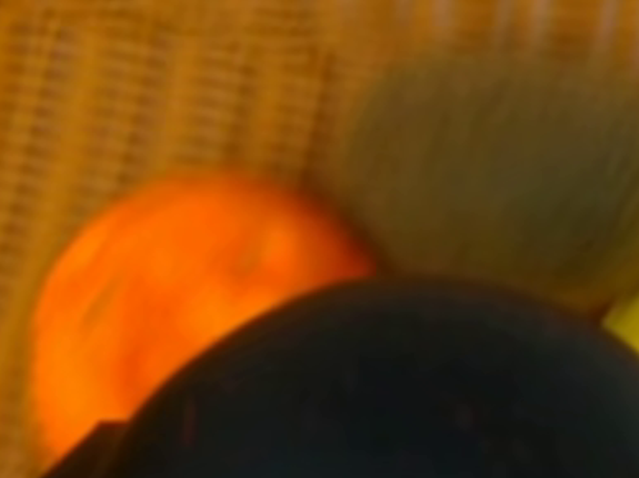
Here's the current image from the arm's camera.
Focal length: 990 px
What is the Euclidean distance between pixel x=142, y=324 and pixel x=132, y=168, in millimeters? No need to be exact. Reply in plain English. It's about 85 mm.
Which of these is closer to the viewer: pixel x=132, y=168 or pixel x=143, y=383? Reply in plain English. I'd say pixel x=143, y=383.
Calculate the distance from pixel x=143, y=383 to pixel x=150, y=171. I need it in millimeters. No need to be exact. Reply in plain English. Looks like 92 mm.
